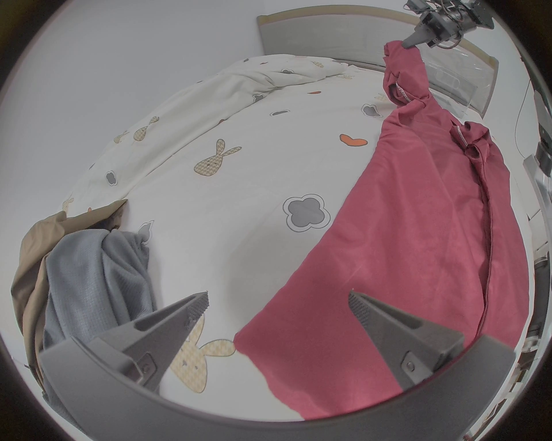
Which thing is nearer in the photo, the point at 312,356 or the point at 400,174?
the point at 312,356

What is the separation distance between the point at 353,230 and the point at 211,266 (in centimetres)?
13.9

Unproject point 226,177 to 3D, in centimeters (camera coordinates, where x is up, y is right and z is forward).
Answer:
(6.2, -7.0, 20.0)

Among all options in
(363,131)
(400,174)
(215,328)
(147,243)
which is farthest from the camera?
(363,131)

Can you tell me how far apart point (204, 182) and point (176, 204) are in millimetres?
54

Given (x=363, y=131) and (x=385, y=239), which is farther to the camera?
(x=363, y=131)

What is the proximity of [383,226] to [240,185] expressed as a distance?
0.548 feet

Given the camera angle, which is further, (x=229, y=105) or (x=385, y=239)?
(x=229, y=105)

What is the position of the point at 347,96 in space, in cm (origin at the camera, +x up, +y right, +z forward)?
(31.3, 17.9, 28.3)

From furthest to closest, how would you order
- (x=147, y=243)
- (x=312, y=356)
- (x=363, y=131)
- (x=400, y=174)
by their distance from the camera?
(x=363, y=131)
(x=147, y=243)
(x=400, y=174)
(x=312, y=356)

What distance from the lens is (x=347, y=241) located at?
11.6 centimetres

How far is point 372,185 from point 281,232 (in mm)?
111

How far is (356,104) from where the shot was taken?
0.256m

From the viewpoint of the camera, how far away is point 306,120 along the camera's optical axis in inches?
9.43

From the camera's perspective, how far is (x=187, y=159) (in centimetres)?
25.3

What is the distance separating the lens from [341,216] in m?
0.136

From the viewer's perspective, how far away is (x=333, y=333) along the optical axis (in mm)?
90

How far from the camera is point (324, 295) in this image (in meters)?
0.101

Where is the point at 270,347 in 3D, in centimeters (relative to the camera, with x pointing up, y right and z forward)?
(-9.5, -0.4, 9.1)

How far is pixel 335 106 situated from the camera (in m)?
0.256

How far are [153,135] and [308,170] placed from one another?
371 millimetres

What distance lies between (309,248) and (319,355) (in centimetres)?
8.8

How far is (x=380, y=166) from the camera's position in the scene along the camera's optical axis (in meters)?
0.152
